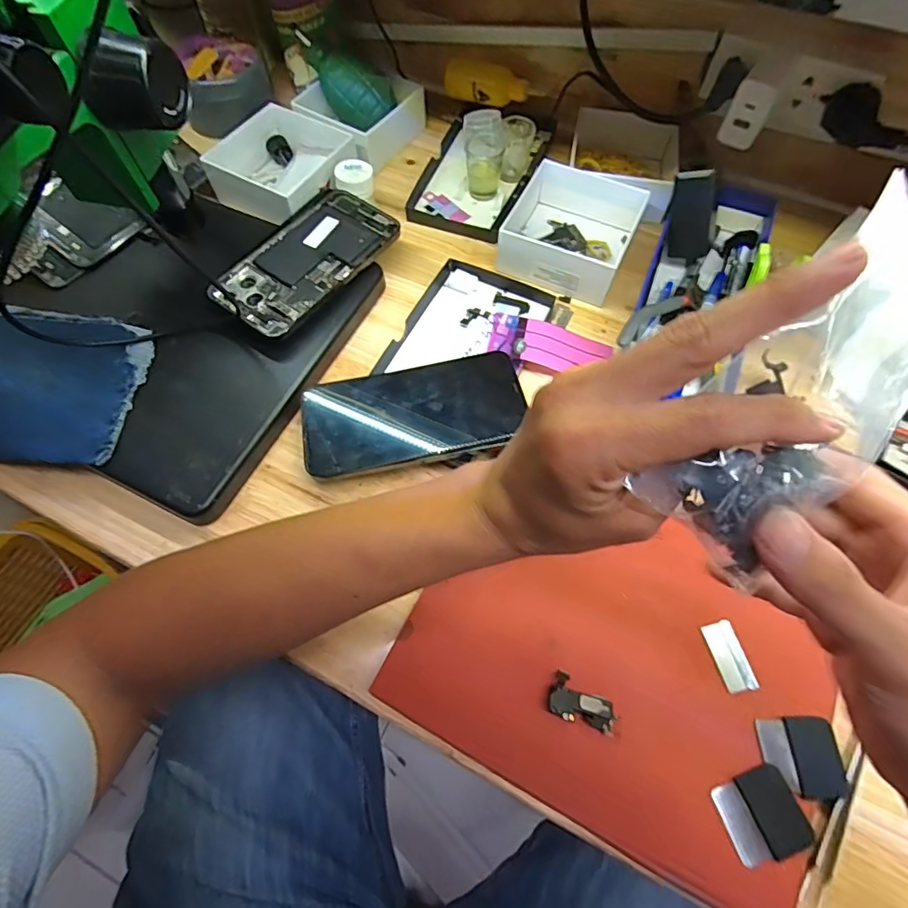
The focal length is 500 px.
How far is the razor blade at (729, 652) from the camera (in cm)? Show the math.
Opposite edges: (714, 623), (744, 692)
Physical size parallel to the image plane: about 4.6 cm
Size in the image = sqrt((744 - 714)^2 + (692 - 623)^2) = 75 px
Depth = focal length * physical size / size in the image = 500 * 4.6 / 75 = 30.7 cm
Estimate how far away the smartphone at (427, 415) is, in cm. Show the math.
Opposite edges: (303, 438), (523, 395)
Physical size parallel to the image plane: about 16.2 cm
Size in the image = sqrt((523 - 303)^2 + (438 - 395)^2) = 224 px
Depth = focal length * physical size / size in the image = 500 * 16.2 / 224 = 36.2 cm
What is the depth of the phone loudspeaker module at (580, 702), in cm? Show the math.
Opposite edges: (548, 688), (616, 718)
Physical size parallel to the image plane: about 4.4 cm
Size in the image = sqrt((616 - 548)^2 + (718 - 688)^2) = 74 px
Depth = focal length * physical size / size in the image = 500 * 4.4 / 74 = 29.7 cm
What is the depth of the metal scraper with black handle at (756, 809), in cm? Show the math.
Opposite edges: (741, 773), (785, 861)
Physical size parallel to the image plane: about 5.3 cm
Size in the image = sqrt((785 - 741)^2 + (861 - 773)^2) = 98 px
Depth = focal length * physical size / size in the image = 500 * 5.3 / 98 = 27.0 cm
